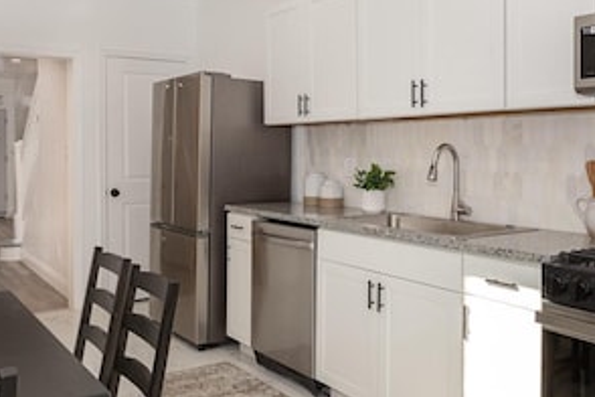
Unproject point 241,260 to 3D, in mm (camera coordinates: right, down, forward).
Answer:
(-351, 373, 4014)

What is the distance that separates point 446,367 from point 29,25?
3946 mm

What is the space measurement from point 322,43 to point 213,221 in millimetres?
1342

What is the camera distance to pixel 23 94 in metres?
9.61

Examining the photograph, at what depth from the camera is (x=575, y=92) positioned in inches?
92.4

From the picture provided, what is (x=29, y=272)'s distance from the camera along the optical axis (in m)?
6.89

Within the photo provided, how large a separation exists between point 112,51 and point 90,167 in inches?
38.1

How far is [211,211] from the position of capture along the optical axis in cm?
416

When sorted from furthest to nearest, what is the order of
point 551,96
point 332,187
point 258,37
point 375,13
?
point 258,37 > point 332,187 > point 375,13 > point 551,96

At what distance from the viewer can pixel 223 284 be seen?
4.25m

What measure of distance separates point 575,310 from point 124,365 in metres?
1.42

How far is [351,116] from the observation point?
3.55 m

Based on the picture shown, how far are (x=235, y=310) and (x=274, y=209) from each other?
723 mm

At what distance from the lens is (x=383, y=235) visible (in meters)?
2.92

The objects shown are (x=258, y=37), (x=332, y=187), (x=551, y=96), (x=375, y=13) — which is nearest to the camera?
(x=551, y=96)

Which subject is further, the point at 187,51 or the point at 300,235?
the point at 187,51

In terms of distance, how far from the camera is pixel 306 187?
4197 millimetres

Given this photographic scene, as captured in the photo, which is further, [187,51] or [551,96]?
[187,51]

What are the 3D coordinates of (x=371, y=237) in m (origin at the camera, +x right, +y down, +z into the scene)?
(0.34, 0.18, 3.01)

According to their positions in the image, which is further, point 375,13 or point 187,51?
point 187,51

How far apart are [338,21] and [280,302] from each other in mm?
1623

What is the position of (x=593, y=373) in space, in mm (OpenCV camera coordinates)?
(904, 529, 2039)

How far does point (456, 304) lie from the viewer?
2.59 meters
